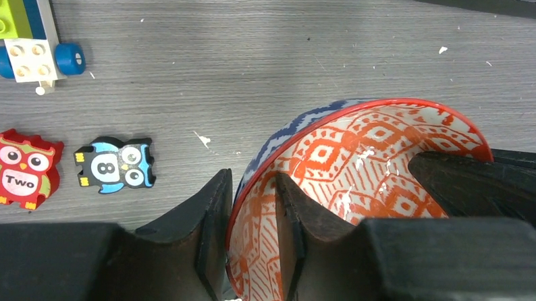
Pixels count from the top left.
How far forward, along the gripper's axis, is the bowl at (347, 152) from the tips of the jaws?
1.4 centimeters
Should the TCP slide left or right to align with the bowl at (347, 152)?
right
